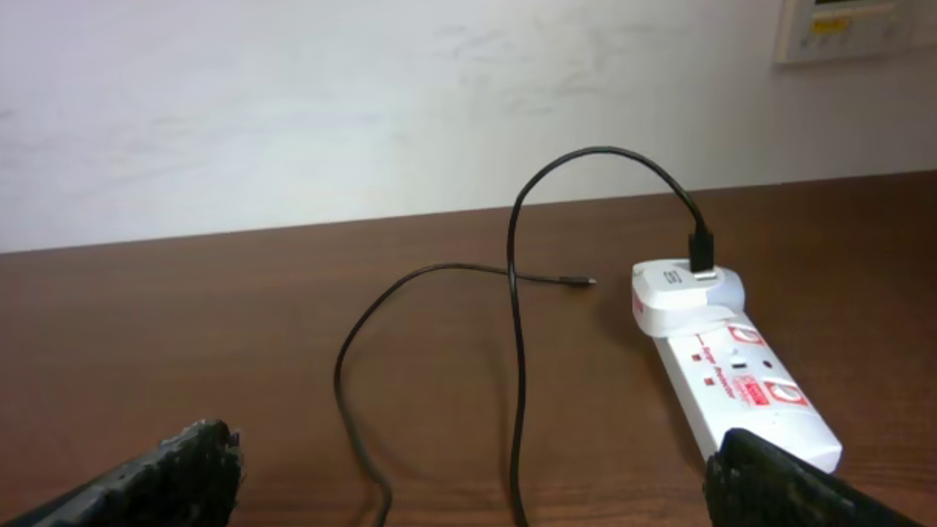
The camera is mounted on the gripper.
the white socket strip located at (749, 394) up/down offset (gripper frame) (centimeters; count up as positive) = -11.9
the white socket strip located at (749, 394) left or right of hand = right
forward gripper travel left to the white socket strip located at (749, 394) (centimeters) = 16.4
